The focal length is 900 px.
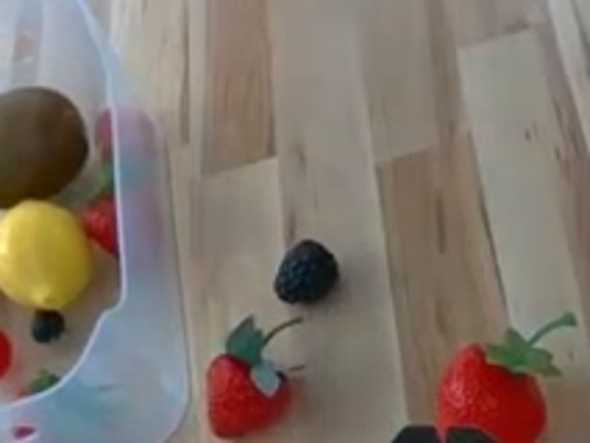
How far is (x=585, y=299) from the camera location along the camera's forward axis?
324mm

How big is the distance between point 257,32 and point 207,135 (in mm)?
62

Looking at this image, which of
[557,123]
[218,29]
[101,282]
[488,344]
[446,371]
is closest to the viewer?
[446,371]

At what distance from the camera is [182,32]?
48.0cm

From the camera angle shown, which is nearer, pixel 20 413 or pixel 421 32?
pixel 20 413

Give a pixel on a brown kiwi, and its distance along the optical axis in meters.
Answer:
[15,140], 0.409 meters

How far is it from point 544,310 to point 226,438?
0.131 meters

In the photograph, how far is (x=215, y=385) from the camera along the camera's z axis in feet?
1.096

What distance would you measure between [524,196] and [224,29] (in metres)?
0.190

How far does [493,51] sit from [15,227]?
0.715ft

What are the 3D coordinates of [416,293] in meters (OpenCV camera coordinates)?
(0.048, 0.029, 0.352)

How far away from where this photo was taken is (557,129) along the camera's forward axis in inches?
14.48

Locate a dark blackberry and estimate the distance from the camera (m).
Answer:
(307, 271), 0.353 m

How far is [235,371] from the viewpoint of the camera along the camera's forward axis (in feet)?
1.089

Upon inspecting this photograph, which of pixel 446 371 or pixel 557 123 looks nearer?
pixel 446 371

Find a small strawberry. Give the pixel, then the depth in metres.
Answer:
(243,388), 0.330 metres

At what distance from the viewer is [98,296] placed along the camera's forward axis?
0.404 meters

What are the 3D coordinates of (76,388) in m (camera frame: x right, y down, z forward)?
(-0.074, 0.058, 0.312)

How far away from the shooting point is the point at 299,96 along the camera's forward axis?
0.428 metres

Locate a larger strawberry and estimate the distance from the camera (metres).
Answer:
[493,391], 0.284 metres

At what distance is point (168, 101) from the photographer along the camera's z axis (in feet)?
1.501
